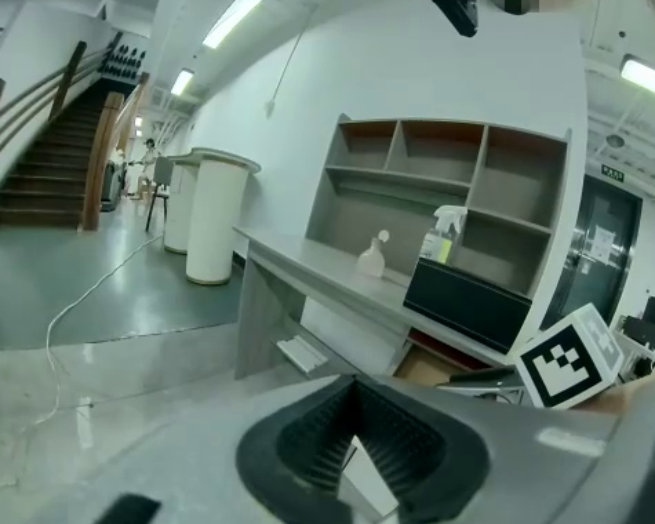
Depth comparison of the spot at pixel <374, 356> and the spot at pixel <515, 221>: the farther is the spot at pixel <374, 356>.
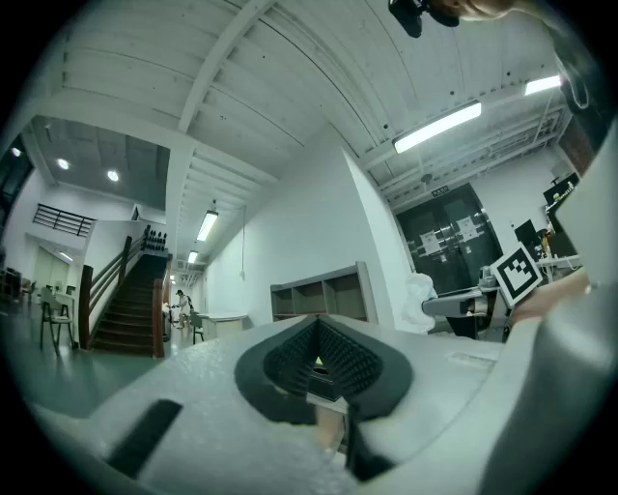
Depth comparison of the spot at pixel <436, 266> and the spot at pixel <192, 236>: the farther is the spot at pixel <192, 236>.
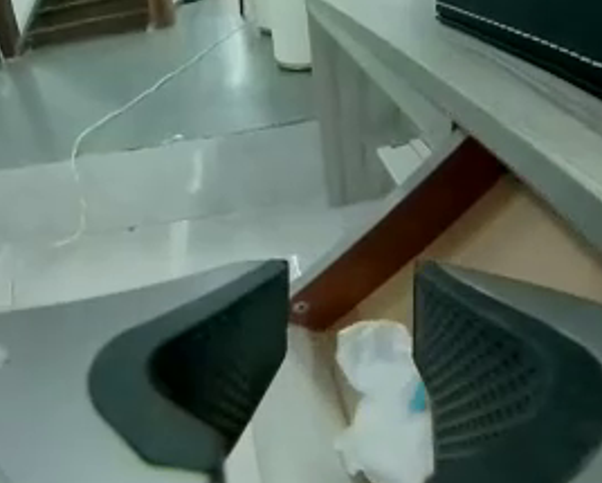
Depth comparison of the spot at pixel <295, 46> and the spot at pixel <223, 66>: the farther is the spot at pixel <223, 66>.
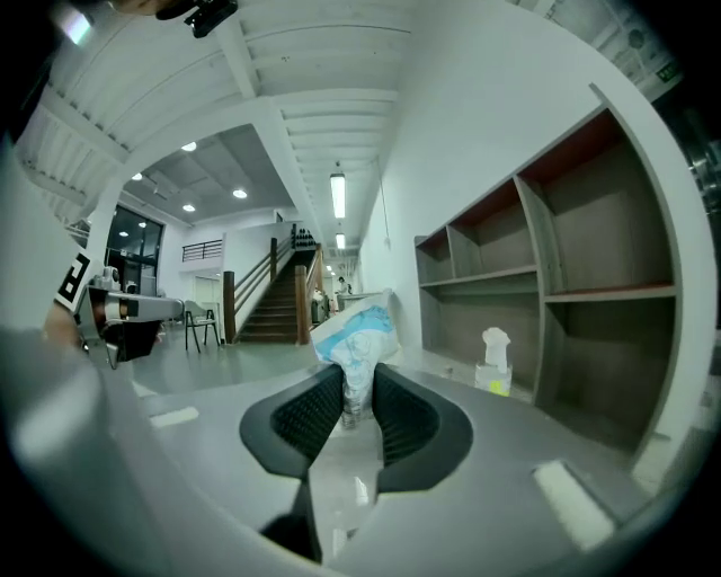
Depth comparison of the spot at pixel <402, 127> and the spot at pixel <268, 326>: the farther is the spot at pixel <268, 326>.
